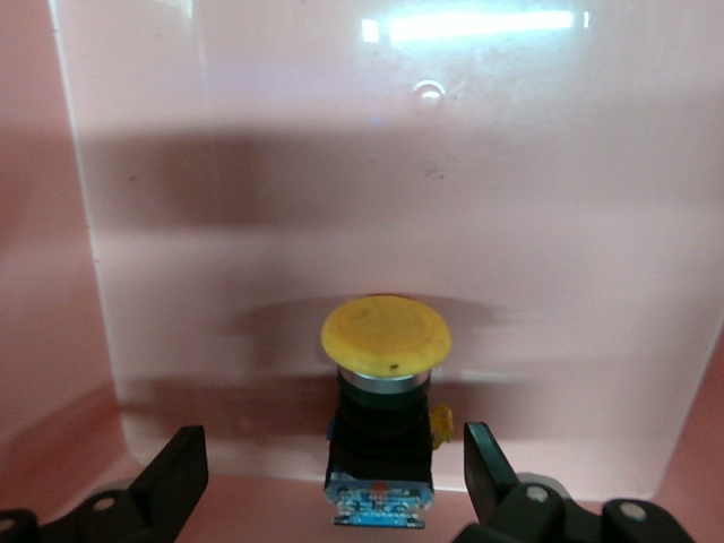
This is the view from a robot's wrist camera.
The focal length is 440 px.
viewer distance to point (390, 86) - 13 centimeters
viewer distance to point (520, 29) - 12 centimeters
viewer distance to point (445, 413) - 15 centimeters
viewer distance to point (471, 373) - 16 centimeters
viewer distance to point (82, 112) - 13 centimeters
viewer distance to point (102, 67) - 13 centimeters
